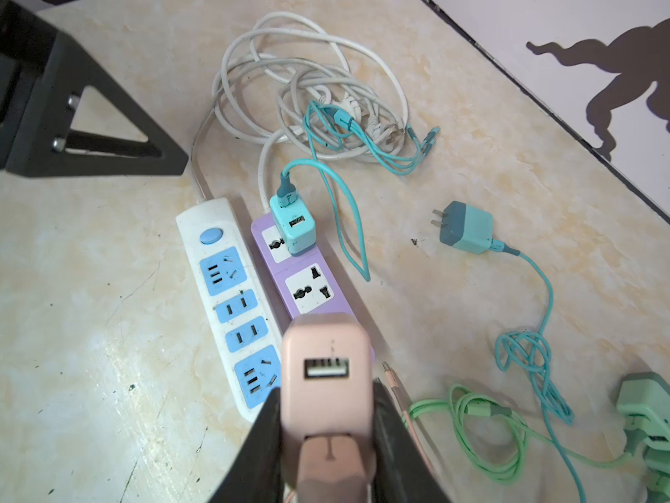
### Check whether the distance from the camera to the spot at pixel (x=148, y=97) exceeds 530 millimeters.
No

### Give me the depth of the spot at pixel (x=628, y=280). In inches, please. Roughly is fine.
13 inches

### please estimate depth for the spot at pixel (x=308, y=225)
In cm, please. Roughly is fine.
22 centimeters

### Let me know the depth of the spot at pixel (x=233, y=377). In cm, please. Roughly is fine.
23 centimeters

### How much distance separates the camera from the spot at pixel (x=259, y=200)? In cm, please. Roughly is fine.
31 centimeters

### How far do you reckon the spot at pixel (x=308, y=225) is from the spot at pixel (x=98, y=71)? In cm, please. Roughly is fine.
15 centimeters

